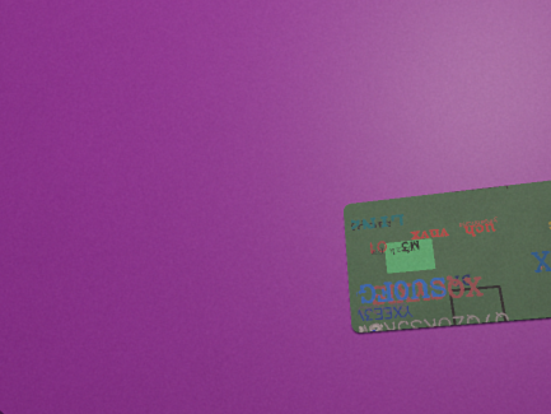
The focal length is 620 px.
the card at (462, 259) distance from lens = 9 inches
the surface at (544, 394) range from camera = 8 inches
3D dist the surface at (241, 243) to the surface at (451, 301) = 3 inches
